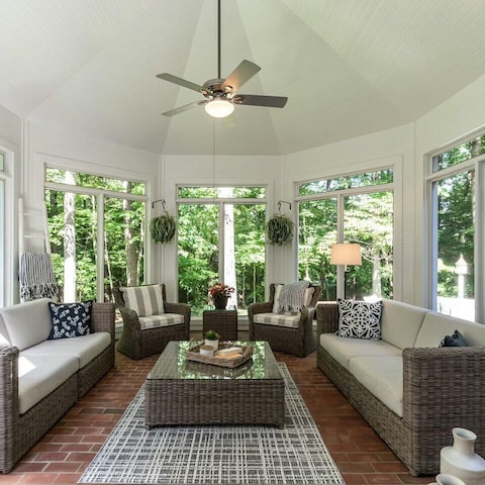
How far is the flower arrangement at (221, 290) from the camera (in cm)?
490.6
